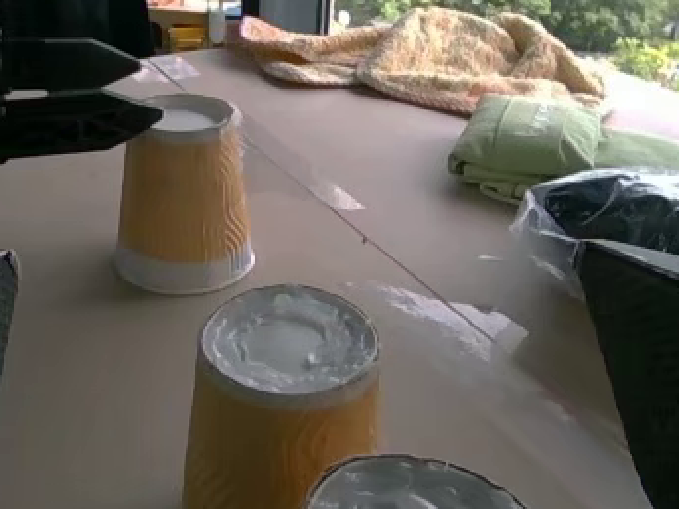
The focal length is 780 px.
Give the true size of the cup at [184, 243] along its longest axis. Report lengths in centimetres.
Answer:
About 10.1 cm.
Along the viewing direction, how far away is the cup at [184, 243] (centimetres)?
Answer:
About 38.8 cm.
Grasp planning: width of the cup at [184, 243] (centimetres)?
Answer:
About 6.0 cm.
